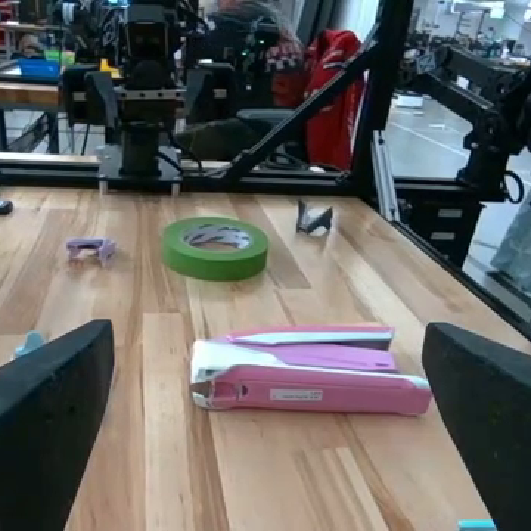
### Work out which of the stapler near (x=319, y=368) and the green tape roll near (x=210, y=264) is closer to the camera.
I'd say the stapler.

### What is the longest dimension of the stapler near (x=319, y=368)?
It's 6.0 inches long.

